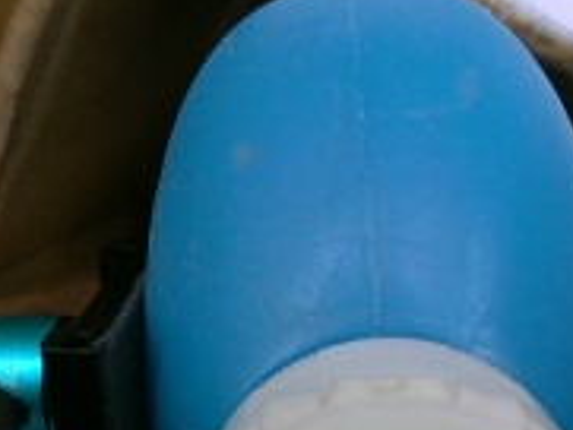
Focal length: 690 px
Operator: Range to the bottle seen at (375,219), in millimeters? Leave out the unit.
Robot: 80
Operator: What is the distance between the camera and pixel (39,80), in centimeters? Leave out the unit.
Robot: 12.2
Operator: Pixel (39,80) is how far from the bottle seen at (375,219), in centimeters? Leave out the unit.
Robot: 7.2
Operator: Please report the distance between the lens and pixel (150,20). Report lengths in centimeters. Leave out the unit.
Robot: 16.8
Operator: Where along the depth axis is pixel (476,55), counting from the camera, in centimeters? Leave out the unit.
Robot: 9.1
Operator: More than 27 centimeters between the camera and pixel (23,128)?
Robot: No
